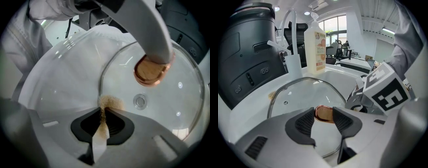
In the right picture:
the soap bottle located at (315, 49) ↔ the spot at pixel (363, 100) distance ... 23.9 cm.
measured depth of the soap bottle located at (315, 49) ... 18.9 cm.
the spot at pixel (320, 42) depth (from camera) ... 18.8 cm.
depth of the spot at pixel (363, 100) ... 7.7 cm.
